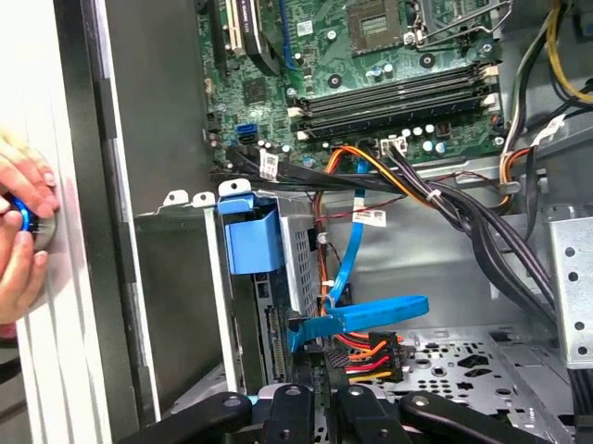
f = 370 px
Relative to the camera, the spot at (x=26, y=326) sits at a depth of 43.1cm.
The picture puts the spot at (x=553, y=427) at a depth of 17.0cm.
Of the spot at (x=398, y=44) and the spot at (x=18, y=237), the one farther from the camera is the spot at (x=18, y=237).
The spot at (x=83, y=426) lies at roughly 41.3cm from the camera.
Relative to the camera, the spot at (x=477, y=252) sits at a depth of 20.3cm.
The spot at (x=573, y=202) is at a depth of 19.5cm.
